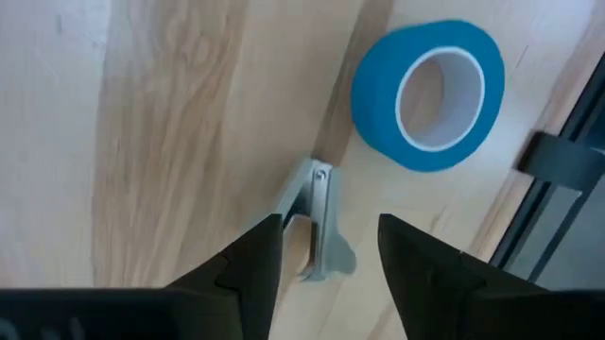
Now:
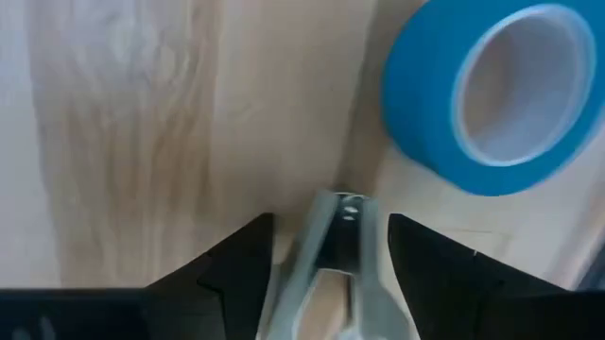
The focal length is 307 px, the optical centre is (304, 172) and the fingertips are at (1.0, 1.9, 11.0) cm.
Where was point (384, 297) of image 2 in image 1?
[340, 243]
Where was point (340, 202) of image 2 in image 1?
[315, 168]
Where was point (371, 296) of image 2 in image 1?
[330, 242]
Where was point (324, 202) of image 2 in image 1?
[302, 166]
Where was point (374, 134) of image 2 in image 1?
[344, 120]
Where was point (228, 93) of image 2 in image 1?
[242, 78]
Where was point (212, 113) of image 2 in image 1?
[228, 91]
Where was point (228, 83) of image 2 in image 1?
[243, 70]
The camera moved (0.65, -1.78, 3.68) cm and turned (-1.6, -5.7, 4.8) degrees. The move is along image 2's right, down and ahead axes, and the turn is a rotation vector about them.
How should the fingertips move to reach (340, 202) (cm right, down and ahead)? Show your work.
Match in image 1: (315, 168)
Lens distortion: small
With the camera's turn undone = (315, 168) rotated by (1.6, 5.7, -4.8) degrees = (345, 157)
Parallax in y = 157 − 202 = -45 px
Pixels from centre = 157 − 172 = -15 px
Depth = (focal length × move down − pixels from centre × move ahead) / parallax = (307 × (-1.78) − (-15) × 3.68) / (-45) = (-546.46 − (-55.2)) / (-45) = -491.26 / (-45) = 10.9 cm
Right of the camera = (x − centre x) × depth / focal length = (340 − 304) × 10.9 / 307 = 1.3 cm
Down from the camera = (y − centre y) × depth / focal length = (202 − 172) × 10.9 / 307 = 1.1 cm
From the fingertips = (right, down, depth) − fingertips = (1.3, 1.1, 10.9) − (1.0, 1.9, 11.0) = (0.3, -0.8, -0.1) cm
Between the fingers? yes
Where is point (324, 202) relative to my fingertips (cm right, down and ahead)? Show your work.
Match in image 1: (302, 166)
Lens distortion: small
With the camera's turn undone = (302, 166) rotated by (1.6, 5.7, -4.8) degrees = (332, 156)
Parallax in y = 156 − 202 = -46 px
Pixels from centre = 156 − 172 = -16 px
Depth = (focal length × move down − pixels from centre × move ahead) / parallax = (307 × (-1.78) − (-16) × 3.68) / (-46) = (-546.46 − (-58.88)) / (-46) = -487.58 / (-46) = 10.6 cm
Right of the camera = (x − centre x) × depth / focal length = (324 − 304) × 10.6 / 307 = 0.7 cm
Down from the camera = (y − centre y) × depth / focal length = (202 − 172) × 10.6 / 307 = 1.0 cm
From the fingertips = (right, down, depth) − fingertips = (0.7, 1.0, 10.6) − (1.0, 1.9, 11.0) = (-0.3, -0.9, -0.4) cm
Between the fingers? yes
